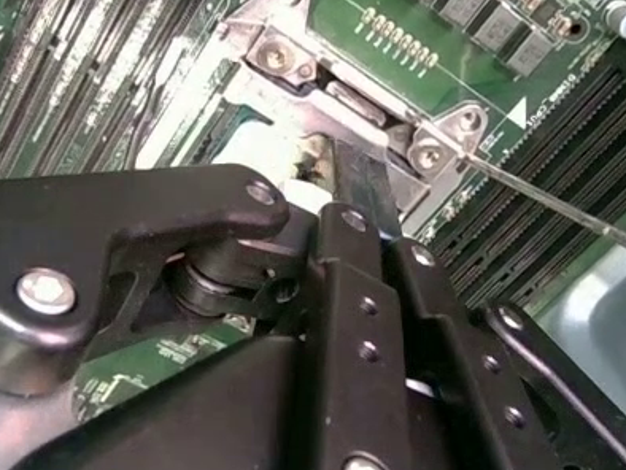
Q1. Does the gap between the lens and pixel column 393, row 38 exceed 20 cm?
[A] Yes
[B] No
A1. [B]

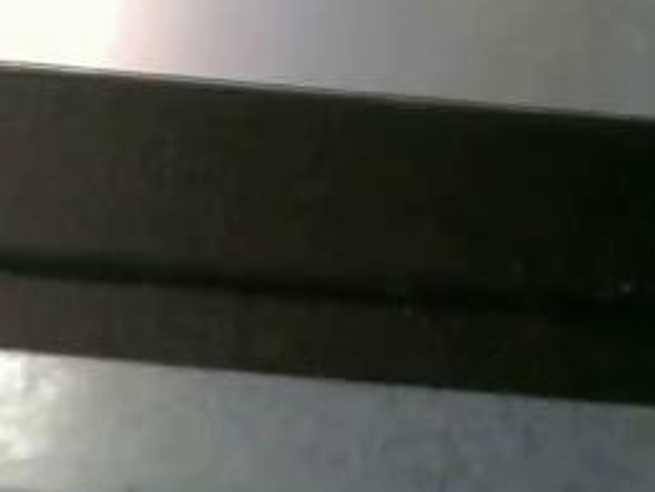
Q2. Does the gap between the lens and pixel column 412, row 6 exceed 29 cm?
[A] No
[B] Yes
A2. [A]

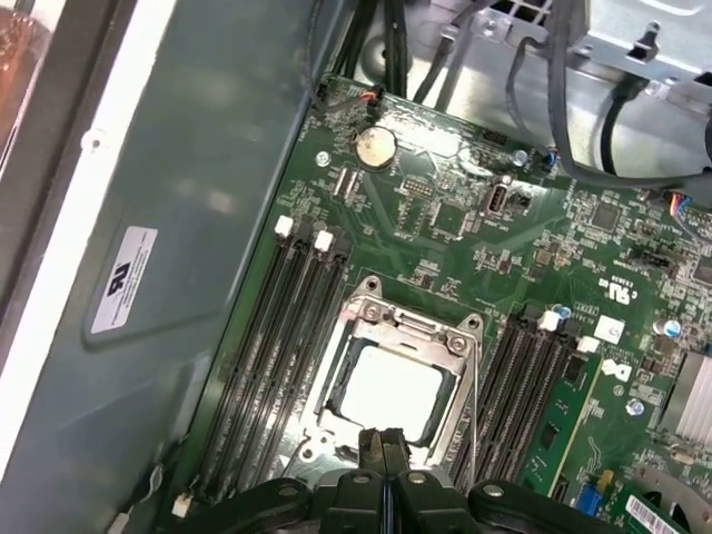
Q3. Does the gap between the lens and the cpu at pixel column 392, row 392 exceed 30 cm?
[A] Yes
[B] No
A3. [B]

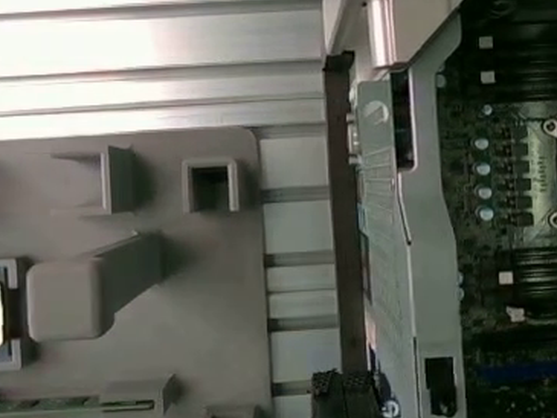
Q4. Does the gap between the lens and pixel column 122, row 337 exceed 29 cm?
[A] Yes
[B] No
A4. [A]

